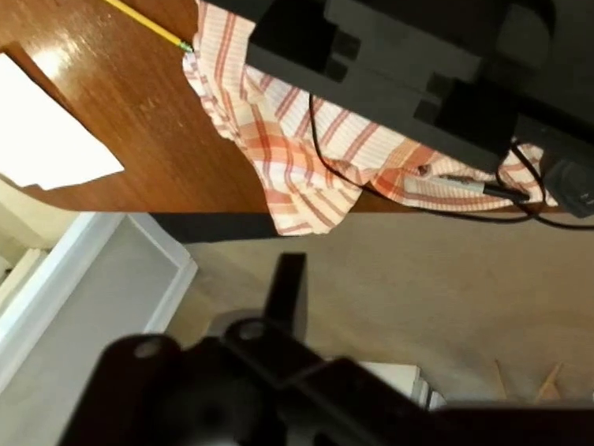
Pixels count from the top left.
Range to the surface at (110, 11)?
About 65.0 cm.

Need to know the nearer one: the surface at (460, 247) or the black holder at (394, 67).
Should be the black holder at (394, 67).

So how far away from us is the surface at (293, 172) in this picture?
The camera is 69.1 cm from the surface at (293, 172).

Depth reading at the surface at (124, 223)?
262.6 cm, roughly.

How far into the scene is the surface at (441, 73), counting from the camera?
Estimated at 18.1 cm.

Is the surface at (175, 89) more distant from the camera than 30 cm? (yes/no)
Yes.

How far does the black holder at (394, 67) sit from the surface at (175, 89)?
Looks like 56.8 cm.

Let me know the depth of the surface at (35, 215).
Its depth is about 266.7 cm.

